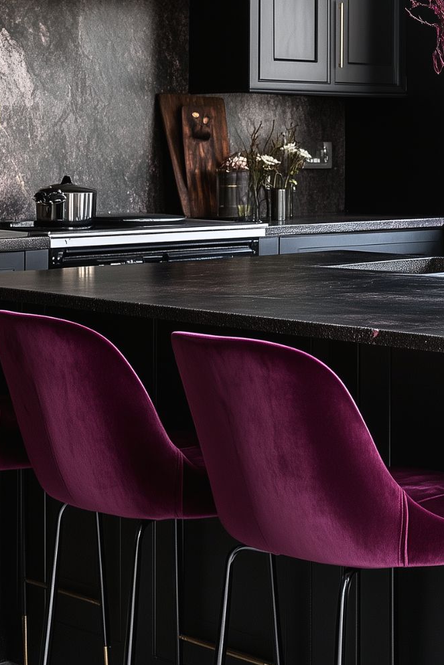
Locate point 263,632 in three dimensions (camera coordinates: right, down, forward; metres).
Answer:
(0.08, 0.58, 2.68)

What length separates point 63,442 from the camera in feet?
7.57

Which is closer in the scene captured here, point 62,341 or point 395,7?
point 62,341

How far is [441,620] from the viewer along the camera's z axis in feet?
7.79

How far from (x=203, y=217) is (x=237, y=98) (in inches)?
24.7

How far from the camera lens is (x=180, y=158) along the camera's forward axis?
18.1 ft

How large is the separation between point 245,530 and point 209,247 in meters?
2.82

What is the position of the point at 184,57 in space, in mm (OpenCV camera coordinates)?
(-158, -1147, 5577)

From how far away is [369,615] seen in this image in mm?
2455

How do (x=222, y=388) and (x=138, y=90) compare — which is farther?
(x=138, y=90)

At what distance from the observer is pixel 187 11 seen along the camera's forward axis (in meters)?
5.57

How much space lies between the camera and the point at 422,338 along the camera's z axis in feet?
6.68

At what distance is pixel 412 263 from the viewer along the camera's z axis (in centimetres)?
372

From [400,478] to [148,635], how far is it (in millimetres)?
901

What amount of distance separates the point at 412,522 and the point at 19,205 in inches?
134

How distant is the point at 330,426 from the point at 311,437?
4 cm

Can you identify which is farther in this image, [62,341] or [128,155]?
[128,155]

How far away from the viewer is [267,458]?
198 centimetres

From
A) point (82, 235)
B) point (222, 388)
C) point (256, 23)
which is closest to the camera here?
point (222, 388)

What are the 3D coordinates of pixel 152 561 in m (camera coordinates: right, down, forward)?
(-0.15, 0.48, 2.92)

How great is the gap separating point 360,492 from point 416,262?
1906 mm

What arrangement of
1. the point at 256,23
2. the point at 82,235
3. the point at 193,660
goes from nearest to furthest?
the point at 193,660 < the point at 82,235 < the point at 256,23

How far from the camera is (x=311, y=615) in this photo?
258 cm
